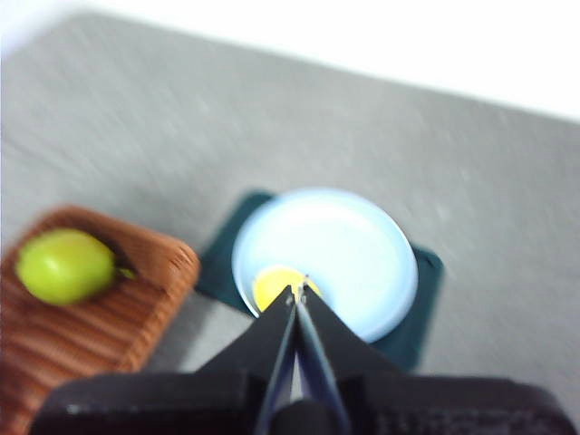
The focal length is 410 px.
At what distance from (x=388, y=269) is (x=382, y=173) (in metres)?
0.17

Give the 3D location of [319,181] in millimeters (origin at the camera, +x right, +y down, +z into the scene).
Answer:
(31, -49, 575)

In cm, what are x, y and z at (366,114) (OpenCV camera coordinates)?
(11.4, -16.7, 67.0)

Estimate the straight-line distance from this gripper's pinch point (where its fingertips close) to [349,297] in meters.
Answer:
0.34

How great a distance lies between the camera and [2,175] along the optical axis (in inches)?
23.11

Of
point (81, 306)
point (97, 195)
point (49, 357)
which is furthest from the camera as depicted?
point (97, 195)

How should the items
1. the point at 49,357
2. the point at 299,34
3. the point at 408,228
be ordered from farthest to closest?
the point at 299,34, the point at 408,228, the point at 49,357

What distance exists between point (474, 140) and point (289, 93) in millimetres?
310

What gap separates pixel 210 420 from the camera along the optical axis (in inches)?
2.09

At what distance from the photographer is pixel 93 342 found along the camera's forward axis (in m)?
0.42

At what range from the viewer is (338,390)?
7.2 cm

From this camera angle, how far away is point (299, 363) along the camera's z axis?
0.12 metres

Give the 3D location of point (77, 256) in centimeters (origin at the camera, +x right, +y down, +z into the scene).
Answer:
(-21.9, 4.1, 40.9)

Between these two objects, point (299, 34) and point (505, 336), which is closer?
point (505, 336)

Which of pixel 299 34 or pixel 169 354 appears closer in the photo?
pixel 169 354

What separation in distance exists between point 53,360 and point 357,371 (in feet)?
1.42

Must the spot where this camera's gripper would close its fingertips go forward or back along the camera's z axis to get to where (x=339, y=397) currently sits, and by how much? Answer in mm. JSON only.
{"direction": "back", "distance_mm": 51}

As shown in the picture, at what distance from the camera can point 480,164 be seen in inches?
23.38

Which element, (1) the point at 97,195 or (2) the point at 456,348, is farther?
(1) the point at 97,195

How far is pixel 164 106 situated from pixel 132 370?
1.540ft

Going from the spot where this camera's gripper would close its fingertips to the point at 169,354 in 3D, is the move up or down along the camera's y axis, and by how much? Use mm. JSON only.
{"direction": "down", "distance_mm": 113}

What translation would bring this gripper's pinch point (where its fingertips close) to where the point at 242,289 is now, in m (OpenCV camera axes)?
(-0.059, 0.049, 0.312)

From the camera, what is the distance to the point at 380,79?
73.1cm

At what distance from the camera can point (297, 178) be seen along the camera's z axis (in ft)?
1.90

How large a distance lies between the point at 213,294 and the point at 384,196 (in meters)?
0.26

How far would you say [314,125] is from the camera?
65.5cm

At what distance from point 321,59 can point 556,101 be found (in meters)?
0.40
